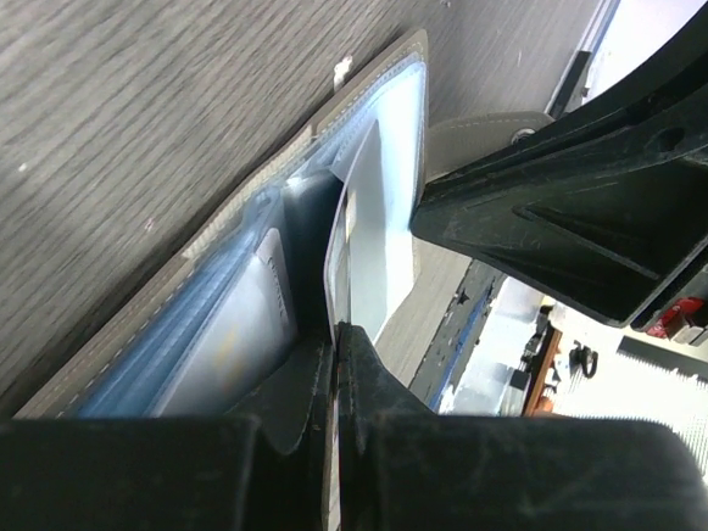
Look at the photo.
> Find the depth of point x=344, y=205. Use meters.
Point x=344, y=205 sits about 0.136 meters away.
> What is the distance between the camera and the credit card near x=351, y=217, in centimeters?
Roughly 14.6 centimeters.
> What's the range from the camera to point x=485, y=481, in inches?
Around 1.3 inches.
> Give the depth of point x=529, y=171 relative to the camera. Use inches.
Estimated at 6.6 inches.
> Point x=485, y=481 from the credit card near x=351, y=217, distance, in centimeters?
It comes to 11.8 centimeters.
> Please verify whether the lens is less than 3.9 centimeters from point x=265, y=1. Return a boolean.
False
